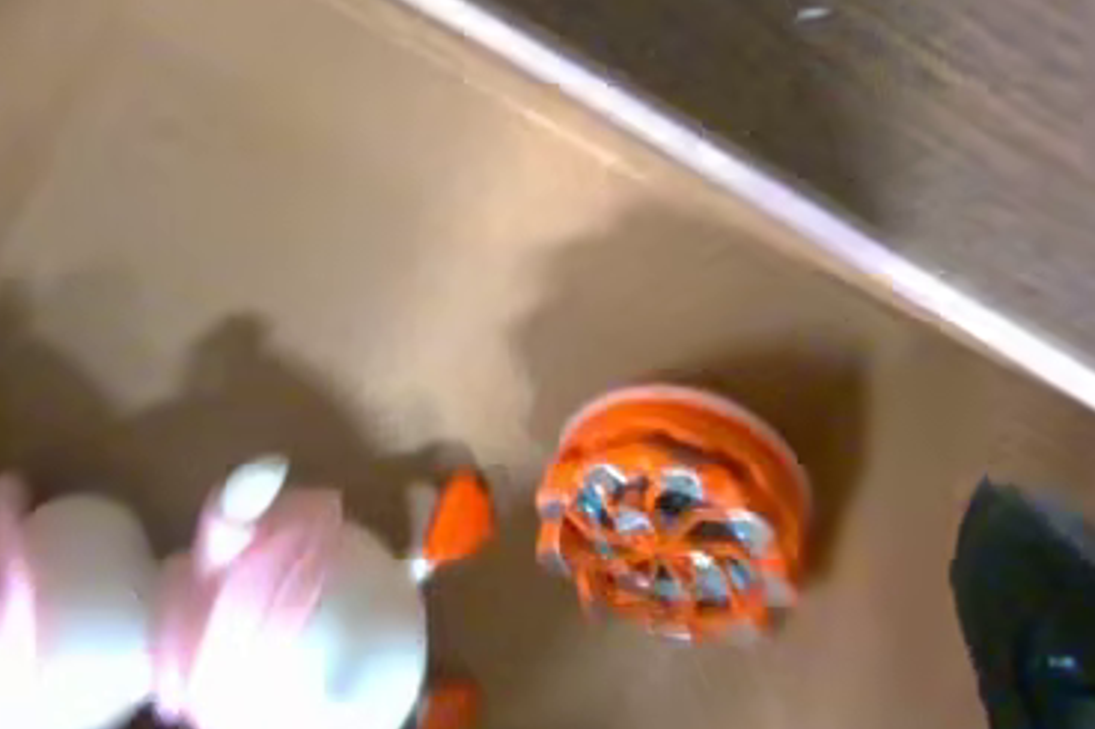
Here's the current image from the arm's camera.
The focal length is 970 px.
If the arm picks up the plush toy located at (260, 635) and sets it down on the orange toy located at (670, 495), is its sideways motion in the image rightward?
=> Yes
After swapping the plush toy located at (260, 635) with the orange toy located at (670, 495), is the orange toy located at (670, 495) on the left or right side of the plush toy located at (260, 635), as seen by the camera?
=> Left
